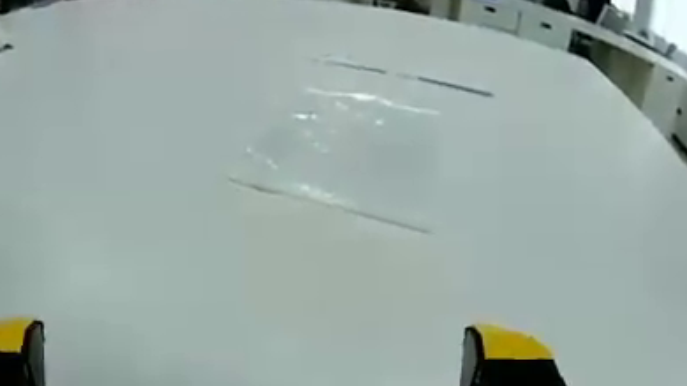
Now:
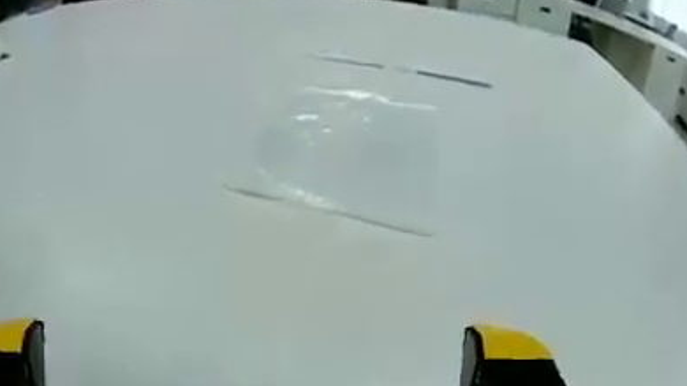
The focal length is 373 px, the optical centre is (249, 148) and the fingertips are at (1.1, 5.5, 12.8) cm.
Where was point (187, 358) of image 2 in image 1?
[191, 350]
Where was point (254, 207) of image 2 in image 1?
[257, 200]
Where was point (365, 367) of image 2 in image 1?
[368, 360]
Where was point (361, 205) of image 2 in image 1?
[363, 201]
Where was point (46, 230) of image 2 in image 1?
[48, 220]
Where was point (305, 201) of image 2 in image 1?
[310, 196]
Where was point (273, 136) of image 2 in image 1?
[276, 134]
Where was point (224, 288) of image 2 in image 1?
[228, 279]
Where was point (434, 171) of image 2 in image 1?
[435, 173]
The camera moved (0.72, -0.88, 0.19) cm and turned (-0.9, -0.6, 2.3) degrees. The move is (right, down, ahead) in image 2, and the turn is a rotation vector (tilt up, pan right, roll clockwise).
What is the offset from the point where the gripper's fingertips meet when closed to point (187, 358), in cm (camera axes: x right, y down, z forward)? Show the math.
In image 1: (191, 350)
Lens distortion: too large to triangulate
Estimated depth ≈ 17.7 cm
Right of the camera ≈ -3.4 cm
Down from the camera ≈ 11.4 cm
Offset = (right, down, depth) - fingertips = (-3.4, 11.4, 17.7) - (1.1, 5.5, 12.8) = (-4.5, 5.9, 4.9) cm
Between the fingers? no
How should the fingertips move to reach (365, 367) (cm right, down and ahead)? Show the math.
In image 1: (368, 360)
Lens distortion: too large to triangulate
Estimated depth ≈ 16.5 cm
Right of the camera ≈ 6.1 cm
Down from the camera ≈ 11.5 cm
Offset = (right, down, depth) - fingertips = (6.1, 11.5, 16.5) - (1.1, 5.5, 12.8) = (5.0, 6.0, 3.7) cm
Between the fingers? no
